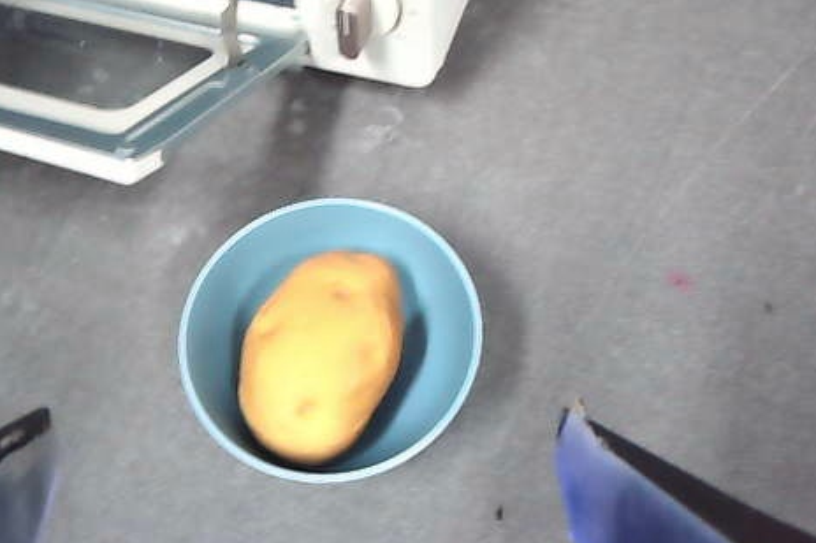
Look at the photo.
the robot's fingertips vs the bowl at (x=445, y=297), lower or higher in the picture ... lower
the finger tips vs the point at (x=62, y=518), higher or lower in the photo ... higher
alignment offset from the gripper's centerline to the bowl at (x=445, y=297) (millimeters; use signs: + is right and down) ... +59, +57
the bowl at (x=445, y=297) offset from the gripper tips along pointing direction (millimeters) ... 193
